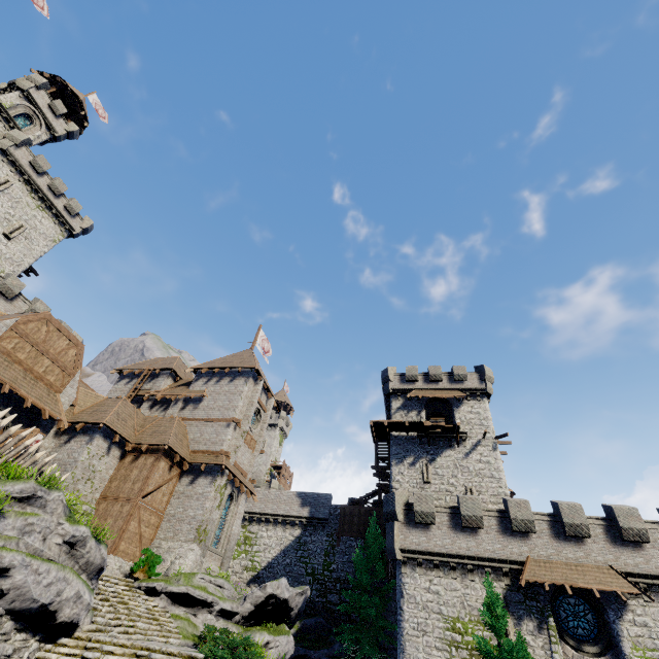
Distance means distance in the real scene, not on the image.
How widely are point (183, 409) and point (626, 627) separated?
106ft

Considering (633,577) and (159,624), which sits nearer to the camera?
(159,624)

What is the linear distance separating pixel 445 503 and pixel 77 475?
89.1 feet

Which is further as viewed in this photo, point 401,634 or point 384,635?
point 384,635

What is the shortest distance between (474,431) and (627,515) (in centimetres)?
1250

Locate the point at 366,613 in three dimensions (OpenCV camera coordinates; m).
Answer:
(2.76, 21.46, 24.92)

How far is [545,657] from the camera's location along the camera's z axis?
1738cm

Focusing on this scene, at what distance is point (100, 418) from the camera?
72.8 ft

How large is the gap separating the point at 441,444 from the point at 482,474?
414 cm

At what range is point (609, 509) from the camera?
20.9 metres

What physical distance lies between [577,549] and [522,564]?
3402 mm

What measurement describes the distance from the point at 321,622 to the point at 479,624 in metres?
16.5

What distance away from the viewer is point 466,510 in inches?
862

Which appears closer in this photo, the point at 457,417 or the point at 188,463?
the point at 188,463

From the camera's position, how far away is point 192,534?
21.9 metres

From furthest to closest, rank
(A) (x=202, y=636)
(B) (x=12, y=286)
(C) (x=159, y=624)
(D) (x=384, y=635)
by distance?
(B) (x=12, y=286) > (D) (x=384, y=635) > (A) (x=202, y=636) > (C) (x=159, y=624)

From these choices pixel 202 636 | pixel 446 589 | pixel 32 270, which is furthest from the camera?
pixel 32 270

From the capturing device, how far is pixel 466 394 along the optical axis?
110 ft

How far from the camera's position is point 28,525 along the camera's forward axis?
34.6ft

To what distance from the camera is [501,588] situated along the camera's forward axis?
64.2ft

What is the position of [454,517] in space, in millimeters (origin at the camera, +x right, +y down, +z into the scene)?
(8430, 12663, 22203)

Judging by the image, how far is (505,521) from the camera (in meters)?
21.5

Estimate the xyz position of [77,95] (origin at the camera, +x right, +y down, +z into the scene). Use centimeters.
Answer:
(-3379, -3144, 4422)
